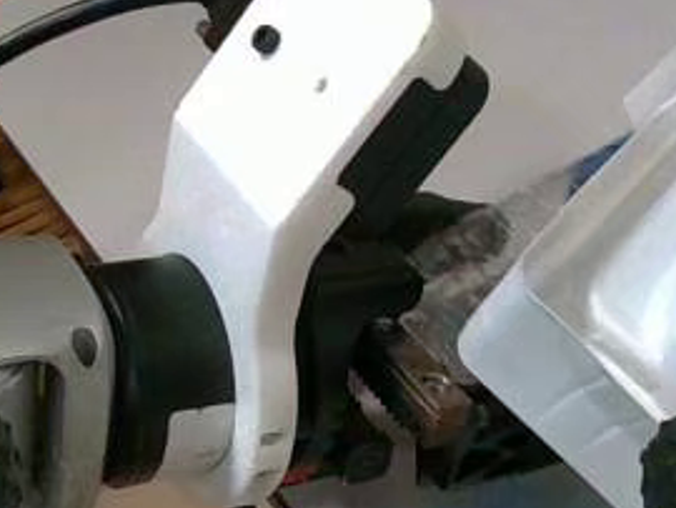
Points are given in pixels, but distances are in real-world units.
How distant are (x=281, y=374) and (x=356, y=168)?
0.140 ft

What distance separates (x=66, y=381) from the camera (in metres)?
0.17

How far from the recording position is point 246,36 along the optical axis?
183 millimetres

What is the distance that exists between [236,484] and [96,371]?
0.04 metres

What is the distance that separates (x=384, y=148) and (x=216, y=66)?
39 mm

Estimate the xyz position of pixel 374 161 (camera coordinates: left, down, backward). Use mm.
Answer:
(-5, -15, -168)

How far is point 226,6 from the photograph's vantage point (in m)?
0.20

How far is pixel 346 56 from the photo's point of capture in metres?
0.17

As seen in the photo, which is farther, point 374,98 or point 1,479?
point 374,98

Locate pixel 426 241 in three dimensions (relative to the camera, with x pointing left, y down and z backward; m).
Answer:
(-0.020, -0.003, -0.234)

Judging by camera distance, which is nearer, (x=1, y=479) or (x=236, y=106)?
(x=1, y=479)

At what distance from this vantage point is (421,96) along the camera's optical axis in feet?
0.54

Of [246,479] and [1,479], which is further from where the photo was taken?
[246,479]

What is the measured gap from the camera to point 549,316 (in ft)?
0.56

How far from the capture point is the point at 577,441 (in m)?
0.18

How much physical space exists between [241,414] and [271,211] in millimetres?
43

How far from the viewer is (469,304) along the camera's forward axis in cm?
21.6

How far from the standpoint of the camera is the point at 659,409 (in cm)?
16.3

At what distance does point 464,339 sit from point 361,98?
0.05 metres

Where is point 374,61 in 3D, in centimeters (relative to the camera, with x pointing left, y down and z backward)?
(-0.5, -3.0, -16.2)

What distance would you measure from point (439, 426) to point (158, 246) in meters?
0.07
